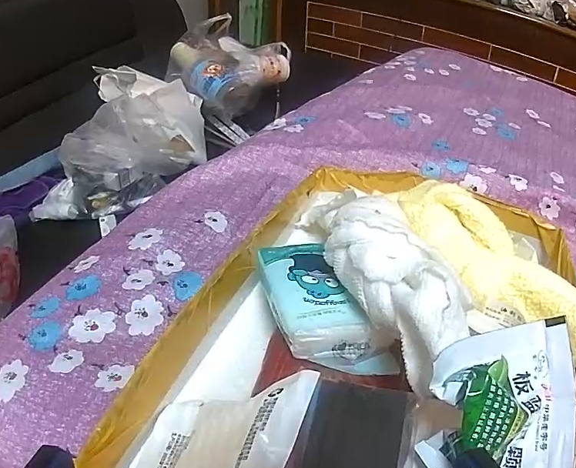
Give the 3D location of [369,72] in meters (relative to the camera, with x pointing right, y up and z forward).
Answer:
(0.116, 0.233, 0.647)

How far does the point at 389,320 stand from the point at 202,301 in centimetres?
8.9

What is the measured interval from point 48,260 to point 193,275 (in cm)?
62.0

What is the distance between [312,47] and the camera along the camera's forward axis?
1501 millimetres

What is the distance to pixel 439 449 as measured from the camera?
156mm

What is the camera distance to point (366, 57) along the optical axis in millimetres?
1409

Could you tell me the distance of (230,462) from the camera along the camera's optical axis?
0.147m

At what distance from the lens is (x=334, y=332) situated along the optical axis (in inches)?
7.99

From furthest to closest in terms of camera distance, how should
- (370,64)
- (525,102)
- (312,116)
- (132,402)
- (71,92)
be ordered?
1. (370,64)
2. (71,92)
3. (525,102)
4. (312,116)
5. (132,402)

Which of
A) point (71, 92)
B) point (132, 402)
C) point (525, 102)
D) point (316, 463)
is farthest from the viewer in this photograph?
point (71, 92)

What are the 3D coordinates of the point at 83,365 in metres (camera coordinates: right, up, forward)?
(-0.108, -0.067, 0.226)

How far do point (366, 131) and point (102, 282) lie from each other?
0.999 ft

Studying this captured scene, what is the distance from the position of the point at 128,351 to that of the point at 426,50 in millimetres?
787

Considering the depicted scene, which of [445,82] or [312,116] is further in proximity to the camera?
[445,82]

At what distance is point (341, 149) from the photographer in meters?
0.401

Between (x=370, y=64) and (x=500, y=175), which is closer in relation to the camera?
(x=500, y=175)

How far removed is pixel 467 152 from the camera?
1.583 feet

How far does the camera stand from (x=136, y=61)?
124.8cm

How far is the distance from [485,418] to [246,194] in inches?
10.46

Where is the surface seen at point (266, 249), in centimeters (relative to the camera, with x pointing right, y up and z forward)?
(-1.2, -0.8, 26.1)

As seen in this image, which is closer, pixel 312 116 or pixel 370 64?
pixel 312 116

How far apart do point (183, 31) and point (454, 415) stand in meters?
1.506

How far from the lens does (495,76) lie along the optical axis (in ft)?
2.412
